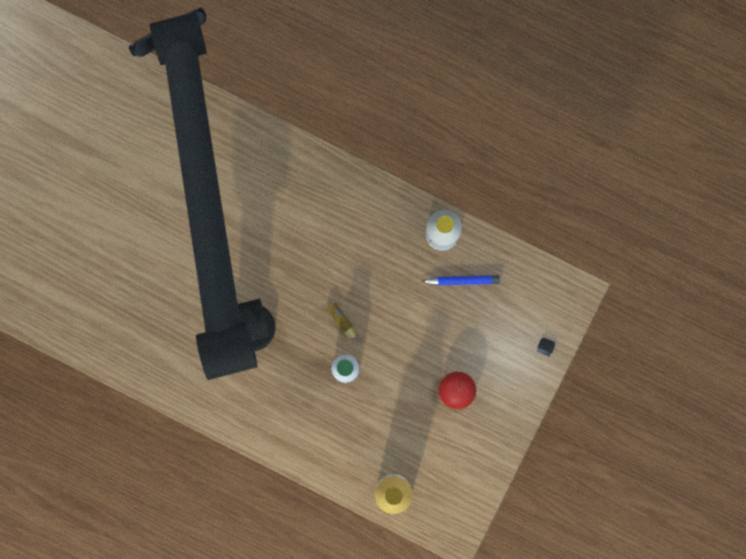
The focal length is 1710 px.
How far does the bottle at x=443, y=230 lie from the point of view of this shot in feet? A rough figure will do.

~10 feet

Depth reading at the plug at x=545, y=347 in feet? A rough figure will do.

~10 feet

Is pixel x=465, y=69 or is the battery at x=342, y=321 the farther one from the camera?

pixel x=465, y=69

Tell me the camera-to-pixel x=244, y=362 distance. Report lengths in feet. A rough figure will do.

~8 feet

